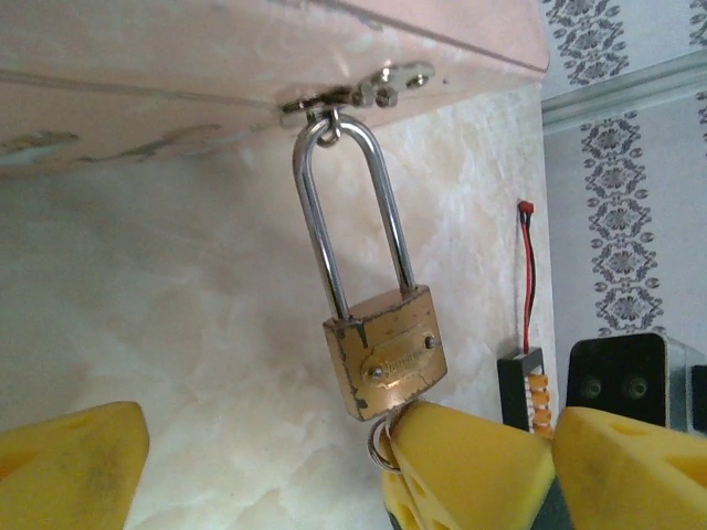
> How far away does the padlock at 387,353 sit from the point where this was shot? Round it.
0.12 metres
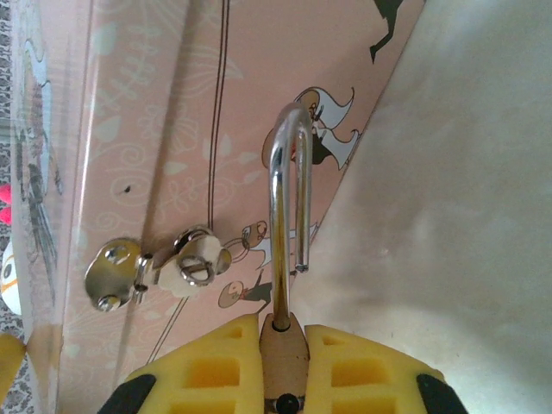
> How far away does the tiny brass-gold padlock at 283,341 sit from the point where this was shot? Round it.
0.08 metres
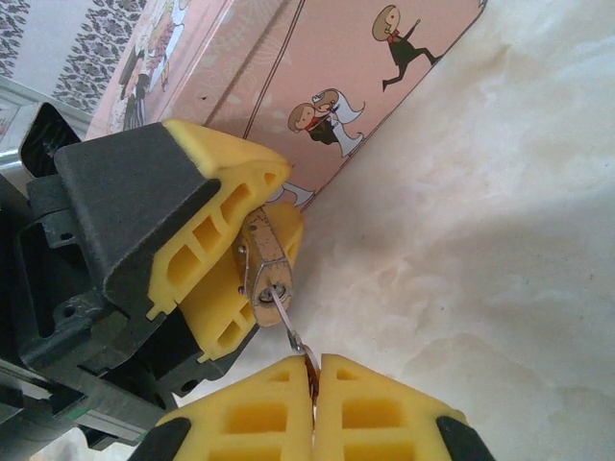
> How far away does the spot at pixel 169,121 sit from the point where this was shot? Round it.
0.12 metres
